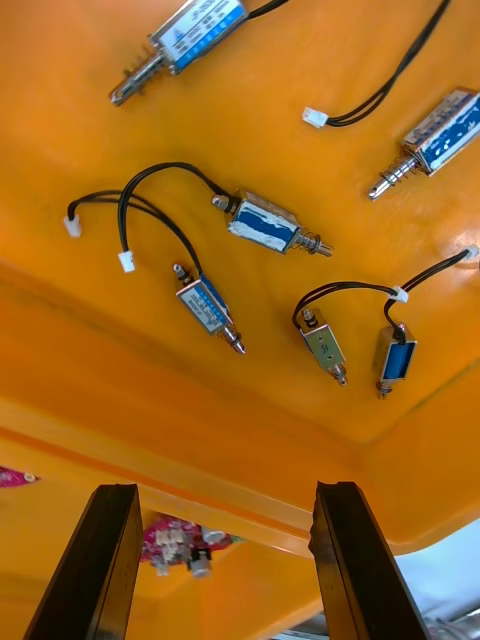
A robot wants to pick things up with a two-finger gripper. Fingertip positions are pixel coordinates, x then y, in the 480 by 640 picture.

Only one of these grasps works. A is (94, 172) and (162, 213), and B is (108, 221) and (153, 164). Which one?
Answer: A

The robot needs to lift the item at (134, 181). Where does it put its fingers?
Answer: [[71, 201], [183, 212]]

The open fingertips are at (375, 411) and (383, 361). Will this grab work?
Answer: No

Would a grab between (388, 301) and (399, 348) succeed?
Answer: No

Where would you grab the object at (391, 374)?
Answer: [[357, 360], [421, 348]]

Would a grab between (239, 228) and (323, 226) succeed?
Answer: No

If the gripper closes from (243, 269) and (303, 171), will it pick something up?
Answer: Yes

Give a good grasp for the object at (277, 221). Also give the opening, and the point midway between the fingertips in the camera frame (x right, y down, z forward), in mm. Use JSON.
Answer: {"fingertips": [[252, 260], [297, 183]], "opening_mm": 40, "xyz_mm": [19, -38, 175]}

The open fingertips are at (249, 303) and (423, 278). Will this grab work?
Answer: Yes

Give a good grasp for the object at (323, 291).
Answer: [[268, 297], [353, 316]]

